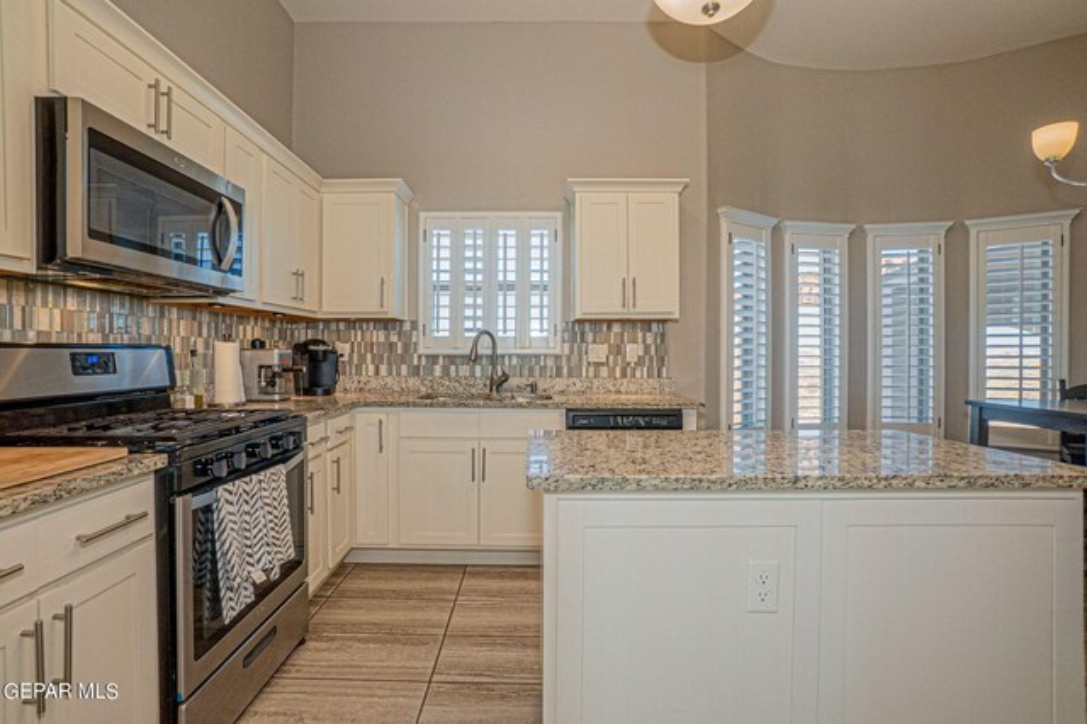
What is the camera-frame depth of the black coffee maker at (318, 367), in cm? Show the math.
Edges: (315, 338), (315, 396)
Real size across the view ≈ 34.8 cm
Size in pixels = 396 - 338 = 58 px
Focal length ≈ 590 px
Distance from the camera = focal length × real size / size in pixels = 590 × 34.8 / 58 = 354.0 cm
